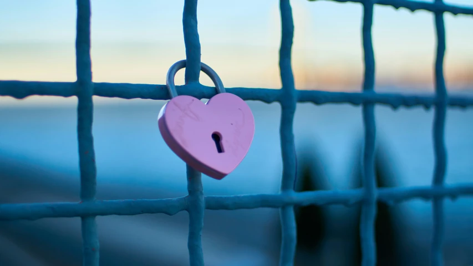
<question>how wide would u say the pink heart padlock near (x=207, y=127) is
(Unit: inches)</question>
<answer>1.5 inches</answer>
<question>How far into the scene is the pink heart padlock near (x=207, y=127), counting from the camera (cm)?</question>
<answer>27.1 centimeters</answer>
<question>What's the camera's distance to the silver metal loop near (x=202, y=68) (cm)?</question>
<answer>29.5 centimeters</answer>
